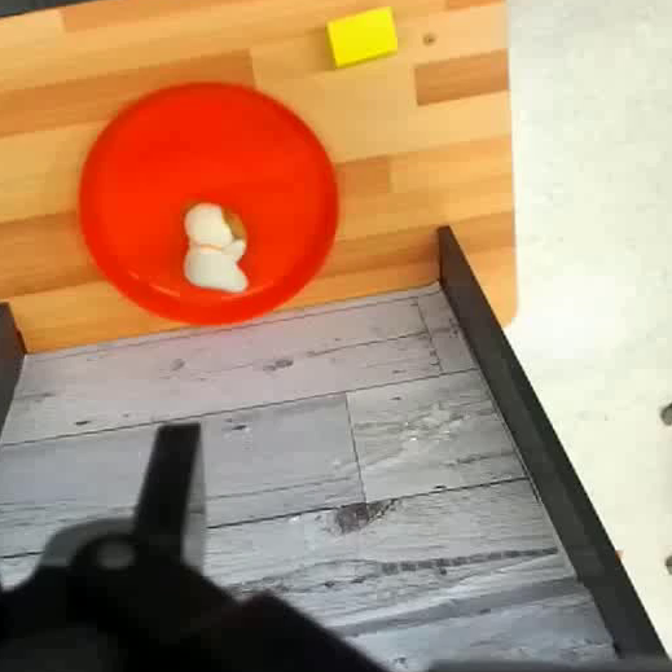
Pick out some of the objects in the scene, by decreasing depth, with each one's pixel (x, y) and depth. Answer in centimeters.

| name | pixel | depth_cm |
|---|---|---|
| white dog figurine | [215, 251] | 65.3 |
| red plate | [172, 149] | 64.6 |
| yellow block | [370, 34] | 61.4 |

